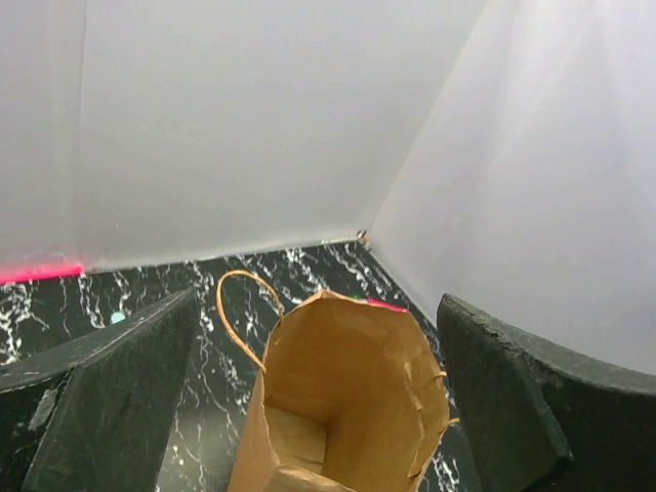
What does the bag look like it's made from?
Brown paper

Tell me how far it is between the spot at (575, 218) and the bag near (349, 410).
My estimate is 56.4 centimeters.

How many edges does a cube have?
12 edges

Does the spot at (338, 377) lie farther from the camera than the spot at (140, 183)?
No.

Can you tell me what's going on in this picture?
A brown paper bag with a looped handle stands on a black marble-patterned surface between two dark gripper fingers, with pale walls behind it.

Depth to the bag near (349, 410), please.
I'd say 63.4 centimeters.

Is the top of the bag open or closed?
Open

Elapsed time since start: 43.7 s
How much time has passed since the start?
43.7 seconds

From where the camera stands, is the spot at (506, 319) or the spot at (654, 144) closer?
The spot at (654, 144) is closer to the camera.

